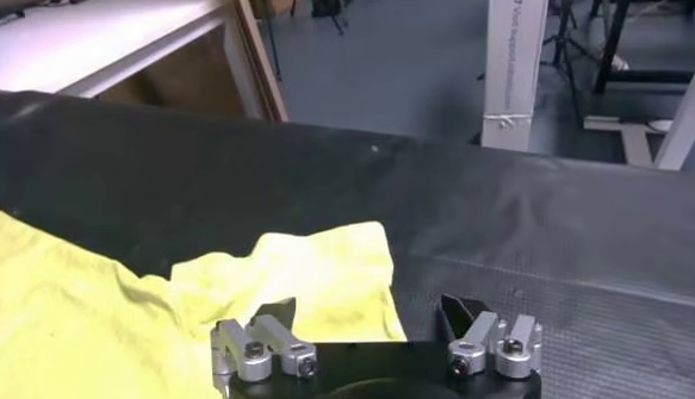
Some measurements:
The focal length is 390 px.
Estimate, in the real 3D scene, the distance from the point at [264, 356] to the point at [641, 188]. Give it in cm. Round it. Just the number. 28
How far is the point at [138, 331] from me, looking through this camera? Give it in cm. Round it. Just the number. 25
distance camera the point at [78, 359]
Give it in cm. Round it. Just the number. 24
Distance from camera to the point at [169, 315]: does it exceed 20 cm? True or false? true
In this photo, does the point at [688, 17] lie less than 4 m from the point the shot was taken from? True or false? true
